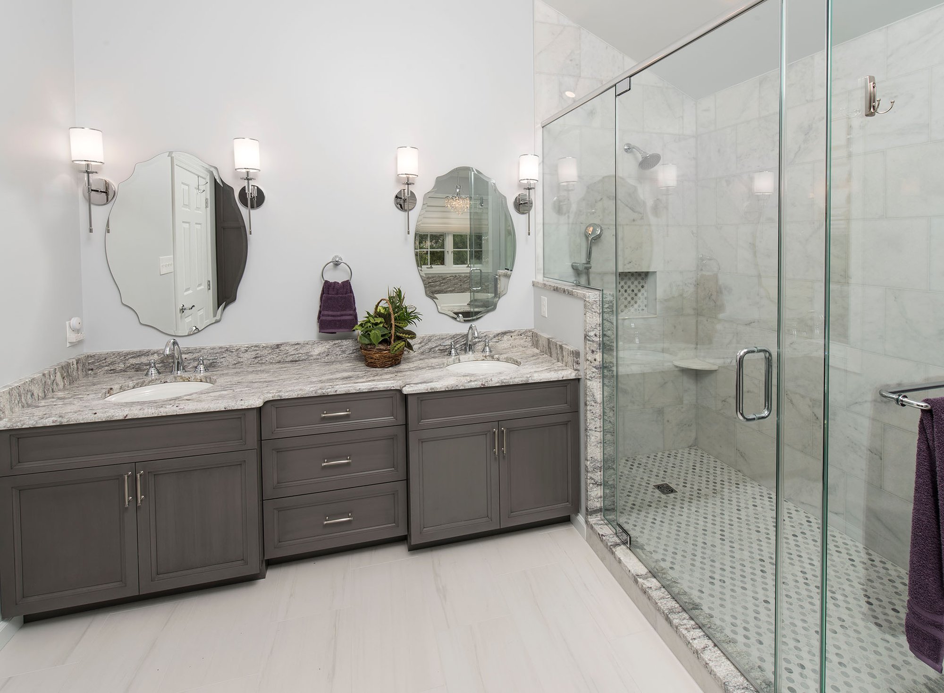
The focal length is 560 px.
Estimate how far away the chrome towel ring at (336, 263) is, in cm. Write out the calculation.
Endpoints: (321, 271), (352, 271)
Actual span ≈ 16.2 cm
Span in the image = 352 - 321 = 31 px
Distance from the camera = focal length · actual span / span in the image = 560 · 16.2 / 31 = 292.6 cm
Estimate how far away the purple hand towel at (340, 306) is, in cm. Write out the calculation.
Endpoints: (335, 281), (335, 332)
Actual span ≈ 25.7 cm
Span in the image = 332 - 281 = 51 px
Distance from the camera = focal length · actual span / span in the image = 560 · 25.7 / 51 = 282.2 cm
